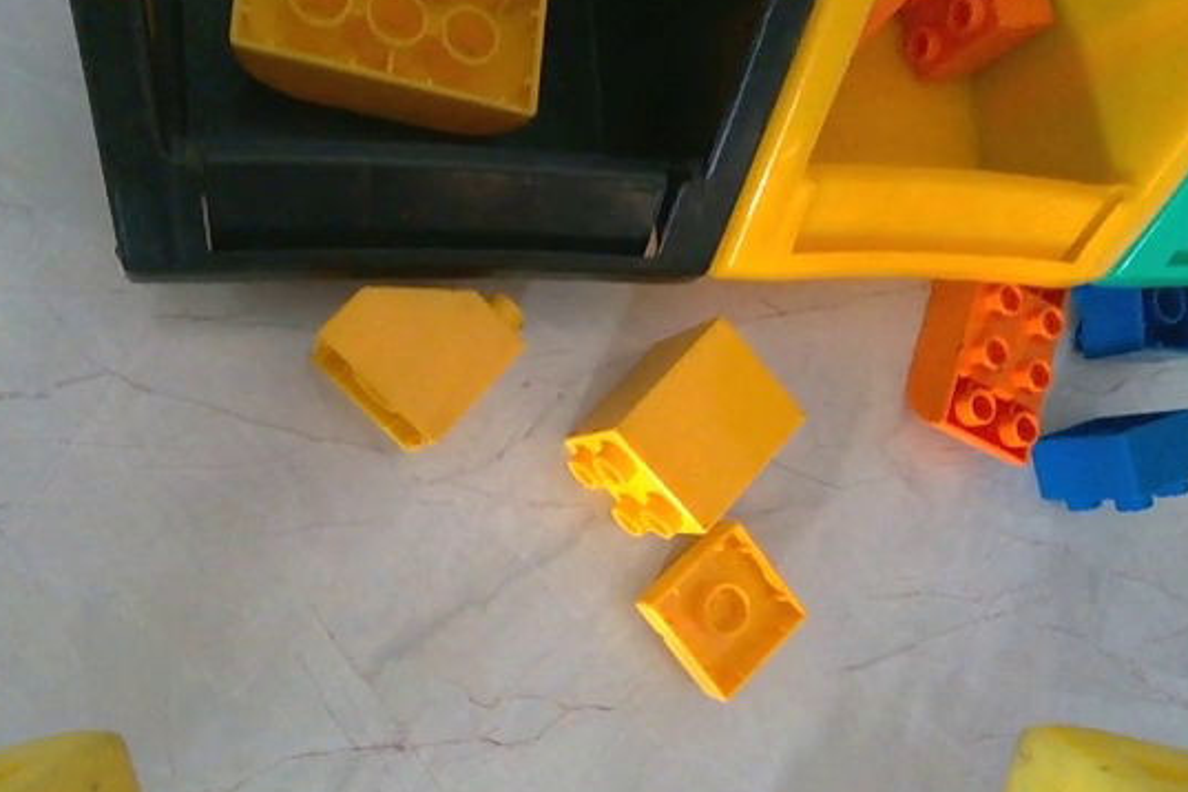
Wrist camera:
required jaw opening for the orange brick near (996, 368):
37 mm
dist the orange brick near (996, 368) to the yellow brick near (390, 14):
175 mm
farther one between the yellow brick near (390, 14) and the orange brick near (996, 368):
the orange brick
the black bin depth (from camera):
167 mm
